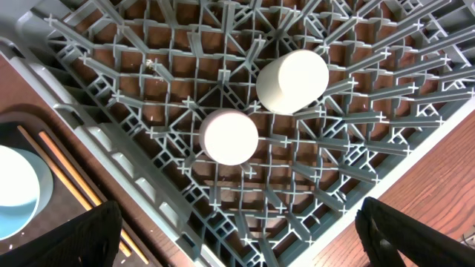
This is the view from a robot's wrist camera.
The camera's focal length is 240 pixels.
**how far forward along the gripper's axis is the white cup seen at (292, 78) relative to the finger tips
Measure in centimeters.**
18.7 cm.

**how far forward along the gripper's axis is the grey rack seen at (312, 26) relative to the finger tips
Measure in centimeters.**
30.5 cm.

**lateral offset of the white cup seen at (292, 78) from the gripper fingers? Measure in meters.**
Right: 0.060 m.

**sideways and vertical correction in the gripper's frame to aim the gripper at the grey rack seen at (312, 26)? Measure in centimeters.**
Right: 10.9 cm, up: 6.7 cm.

